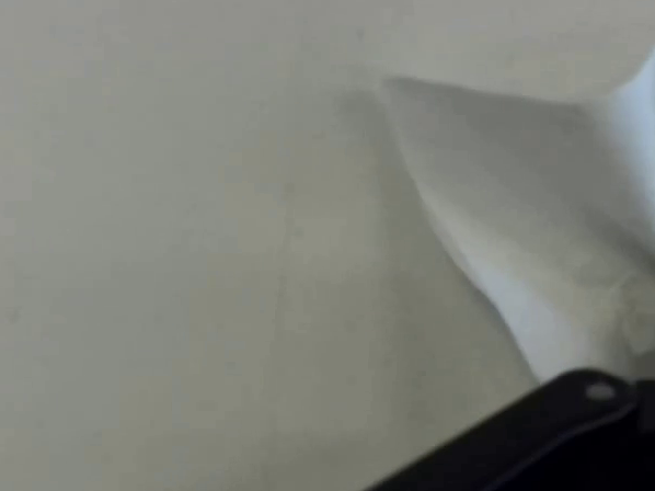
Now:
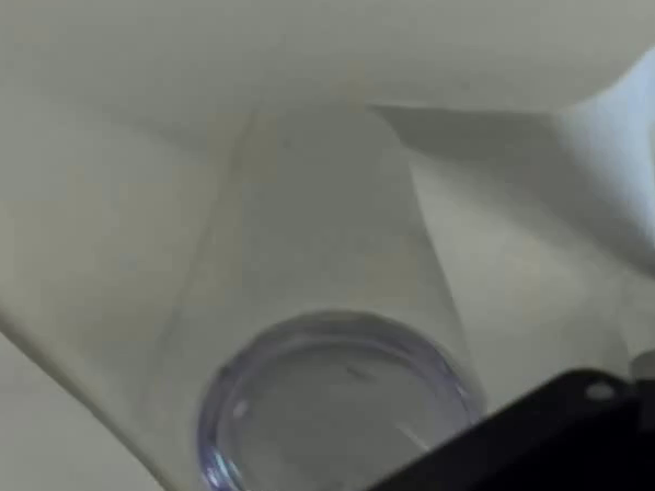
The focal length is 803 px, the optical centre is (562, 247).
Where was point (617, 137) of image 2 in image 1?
moved
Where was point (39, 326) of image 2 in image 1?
out of view
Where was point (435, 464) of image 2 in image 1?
on the gripper
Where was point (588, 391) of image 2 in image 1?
on the gripper
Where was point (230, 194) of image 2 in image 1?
out of view
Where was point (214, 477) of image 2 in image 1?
out of view
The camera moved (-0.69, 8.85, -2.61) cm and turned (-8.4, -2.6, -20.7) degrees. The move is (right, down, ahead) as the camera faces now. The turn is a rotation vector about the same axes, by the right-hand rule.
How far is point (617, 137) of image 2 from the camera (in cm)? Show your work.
Match in image 1: it moved, so can't triangulate
Depth by eye ≈ 16.6 cm
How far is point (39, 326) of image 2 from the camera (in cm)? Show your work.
Match in image 1: out of view, so can't triangulate
Depth by eye ≈ 21.4 cm
